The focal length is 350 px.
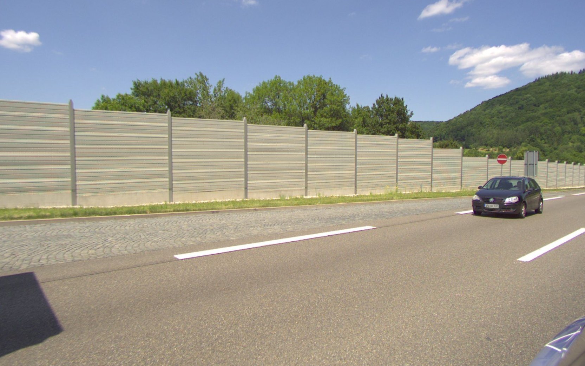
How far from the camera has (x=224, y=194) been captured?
58.9ft

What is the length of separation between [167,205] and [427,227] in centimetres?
922

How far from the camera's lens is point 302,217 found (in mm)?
11868

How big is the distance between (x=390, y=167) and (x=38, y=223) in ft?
68.3

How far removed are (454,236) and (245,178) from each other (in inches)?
471

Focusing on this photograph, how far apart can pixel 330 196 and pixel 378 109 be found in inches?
1916

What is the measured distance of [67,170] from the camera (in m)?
14.0

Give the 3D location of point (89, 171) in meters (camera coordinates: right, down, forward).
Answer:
(-8.64, -0.45, 14.48)

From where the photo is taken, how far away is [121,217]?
35.3 feet

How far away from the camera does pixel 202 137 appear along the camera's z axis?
17104mm

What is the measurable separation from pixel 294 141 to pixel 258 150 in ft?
8.04

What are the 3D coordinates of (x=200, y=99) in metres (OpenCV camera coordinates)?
(-12.28, -10.74, 45.79)

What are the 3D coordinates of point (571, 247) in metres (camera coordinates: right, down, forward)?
(5.66, 1.26, 7.39)

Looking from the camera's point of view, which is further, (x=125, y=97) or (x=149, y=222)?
(x=125, y=97)

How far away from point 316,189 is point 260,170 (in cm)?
400

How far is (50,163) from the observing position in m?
13.7

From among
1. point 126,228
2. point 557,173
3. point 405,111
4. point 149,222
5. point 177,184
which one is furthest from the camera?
point 405,111

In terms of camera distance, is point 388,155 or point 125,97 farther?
point 125,97

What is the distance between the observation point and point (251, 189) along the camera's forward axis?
18798 mm

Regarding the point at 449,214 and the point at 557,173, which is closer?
the point at 449,214

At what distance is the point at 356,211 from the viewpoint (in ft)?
45.1

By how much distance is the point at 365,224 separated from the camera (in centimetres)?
1035

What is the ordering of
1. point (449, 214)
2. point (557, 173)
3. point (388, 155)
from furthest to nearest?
point (557, 173), point (388, 155), point (449, 214)
